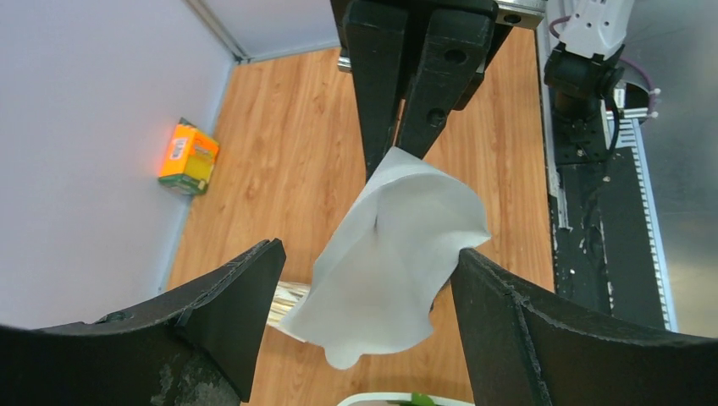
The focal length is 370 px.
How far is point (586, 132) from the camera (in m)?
0.565
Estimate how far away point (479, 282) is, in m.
0.112
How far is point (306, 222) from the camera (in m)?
0.682
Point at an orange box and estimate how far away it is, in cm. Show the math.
Pixel: (188, 158)
Edge pixels: (179, 189), (200, 130)
Size in pixels = √((200 − 179)² + (189 − 130)²) = 63 px
Actual size ≈ 13.4 cm
Distance = focal length × actual size ÷ size in pixels = 370 × 13.4 ÷ 63 = 78.7 cm
